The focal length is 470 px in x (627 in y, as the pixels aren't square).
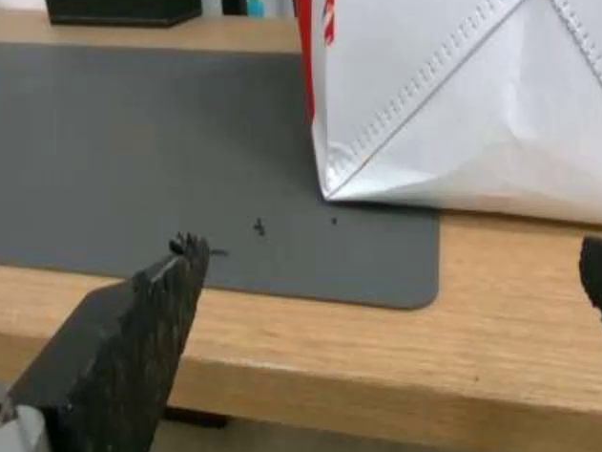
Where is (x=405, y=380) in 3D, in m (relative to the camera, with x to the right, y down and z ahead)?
(0.042, 0.047, 0.181)

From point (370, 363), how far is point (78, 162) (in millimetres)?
261

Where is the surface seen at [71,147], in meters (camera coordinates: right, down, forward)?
(-0.172, -0.044, 0.380)

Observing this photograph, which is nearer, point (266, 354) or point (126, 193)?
point (266, 354)

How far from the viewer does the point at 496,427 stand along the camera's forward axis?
174mm

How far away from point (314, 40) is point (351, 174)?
63mm

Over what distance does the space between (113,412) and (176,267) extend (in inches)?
1.29

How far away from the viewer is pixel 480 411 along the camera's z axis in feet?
0.57

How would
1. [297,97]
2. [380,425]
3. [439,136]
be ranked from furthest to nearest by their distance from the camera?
[297,97], [439,136], [380,425]

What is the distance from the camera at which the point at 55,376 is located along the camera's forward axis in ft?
0.26

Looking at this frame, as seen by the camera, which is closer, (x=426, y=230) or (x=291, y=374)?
(x=291, y=374)

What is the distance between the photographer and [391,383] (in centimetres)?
18.2

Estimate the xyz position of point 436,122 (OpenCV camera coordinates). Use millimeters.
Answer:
(74, -42, 250)

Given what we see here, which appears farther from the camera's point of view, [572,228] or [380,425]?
[572,228]

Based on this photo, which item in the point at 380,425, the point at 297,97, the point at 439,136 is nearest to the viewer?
the point at 380,425

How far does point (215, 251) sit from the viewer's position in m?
0.25

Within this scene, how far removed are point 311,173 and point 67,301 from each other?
0.15 m

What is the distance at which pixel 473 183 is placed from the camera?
251mm

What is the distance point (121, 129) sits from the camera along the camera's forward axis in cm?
40.4

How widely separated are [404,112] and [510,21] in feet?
0.21

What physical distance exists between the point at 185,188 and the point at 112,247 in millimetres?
63

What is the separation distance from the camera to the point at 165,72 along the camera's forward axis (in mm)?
536

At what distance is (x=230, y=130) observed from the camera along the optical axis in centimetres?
39.1
